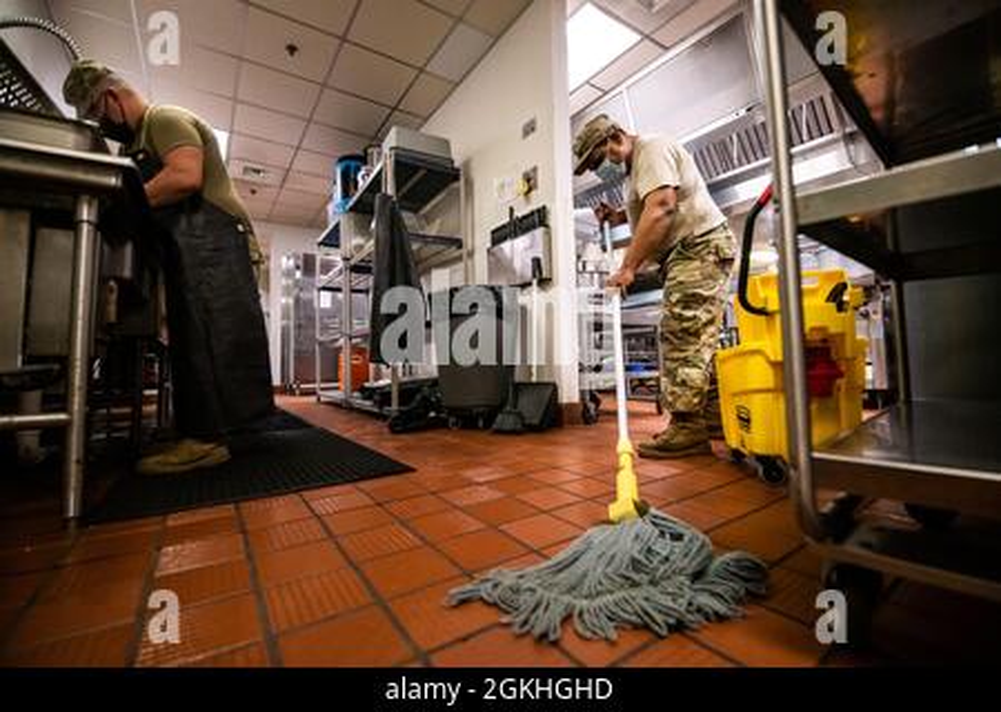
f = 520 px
Width of the yellow mop bucket please. No need to be exact.
40 centimeters

How far do you reckon the stainless steel table leg seen at column 81, row 352 is from the yellow mop bucket seen at column 766, row 363? No need to be exact.
177 centimeters

what length is the yellow mop bucket
No need to be exact.
79 centimeters

Depth reading at the stainless steel table leg seen at column 81, row 352? No need to be exact.
128 centimeters

